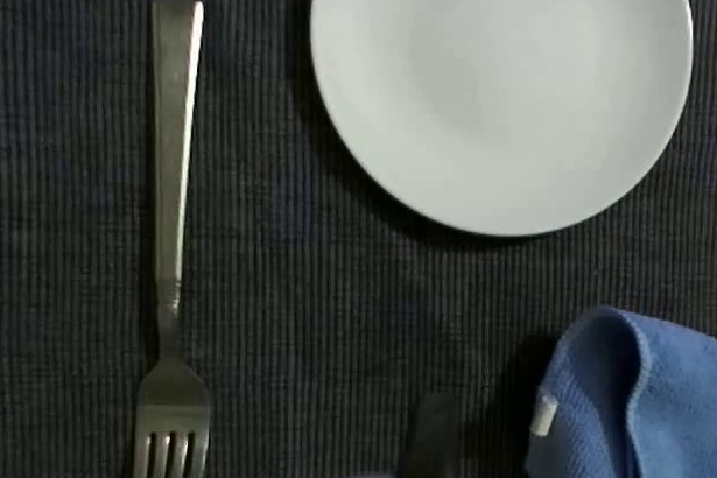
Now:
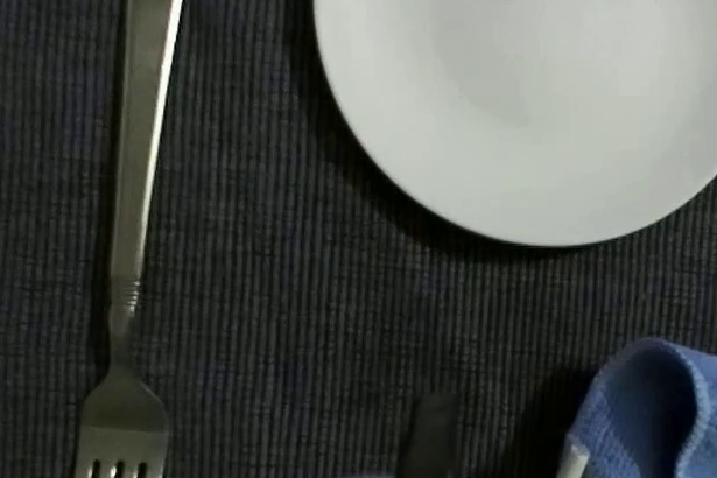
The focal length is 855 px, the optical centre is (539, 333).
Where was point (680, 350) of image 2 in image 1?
[626, 315]
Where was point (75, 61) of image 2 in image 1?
[112, 102]
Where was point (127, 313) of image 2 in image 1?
[171, 309]
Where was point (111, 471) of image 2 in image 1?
[165, 440]
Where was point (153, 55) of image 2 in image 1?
[178, 94]
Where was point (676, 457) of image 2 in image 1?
[627, 400]
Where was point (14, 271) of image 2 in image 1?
[73, 279]
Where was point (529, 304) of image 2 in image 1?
[502, 284]
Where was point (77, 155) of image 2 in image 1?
[119, 181]
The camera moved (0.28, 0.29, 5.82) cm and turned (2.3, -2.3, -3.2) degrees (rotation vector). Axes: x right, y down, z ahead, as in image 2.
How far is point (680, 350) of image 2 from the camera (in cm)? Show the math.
Match in image 1: (626, 315)
Lens distortion: small
With the camera's turn undone = (626, 315) rotated by (-2.3, 2.3, 3.2) degrees = (661, 355)
Disparity in x = 661 - 680 = -19 px
Pixels from centre = 661 - 539 = 122 px
Depth = (focal length · move right - pixels from centre · move ahead) / disparity = (855 · 0.28 - 122 · 5.82) / (-19) = (239.4 - 710.04) / (-19) = -470.64 / (-19) = 24.8 cm
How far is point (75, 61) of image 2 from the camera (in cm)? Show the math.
Match in image 1: (112, 102)
Lens distortion: small
With the camera's turn undone = (112, 102) rotated by (-2.3, 2.3, 3.2) degrees = (170, 121)
Disparity in x = 170 - 75 = 95 px
Pixels from centre = 170 - 539 = -369 px
Depth = (focal length · move right - pixels from centre · move ahead) / disparity = (855 · 0.28 - (-369) · 5.82) / 95 = (239.4 - (-2147.58)) / 95 = 2386.98 / 95 = 25.1 cm
